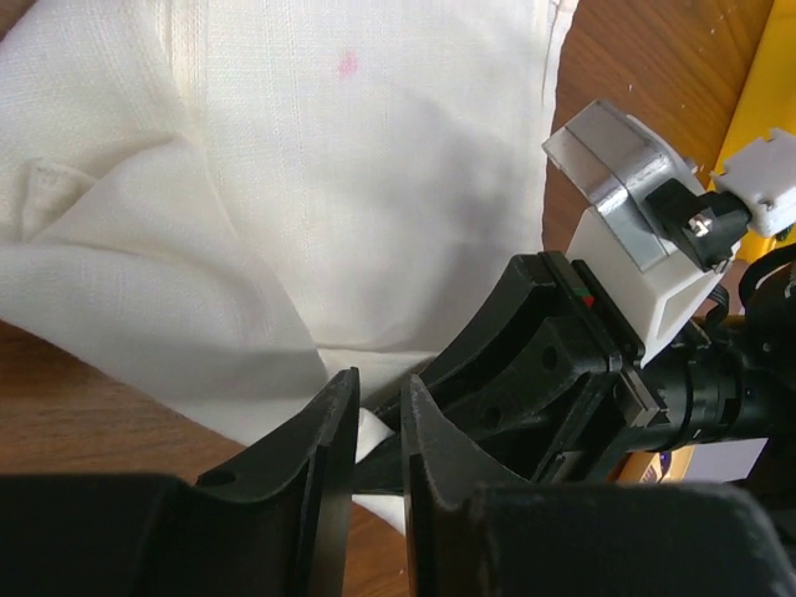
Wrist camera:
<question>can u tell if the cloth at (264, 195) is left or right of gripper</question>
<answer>left</answer>
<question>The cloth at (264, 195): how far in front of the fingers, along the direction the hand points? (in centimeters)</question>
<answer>6 centimeters</answer>
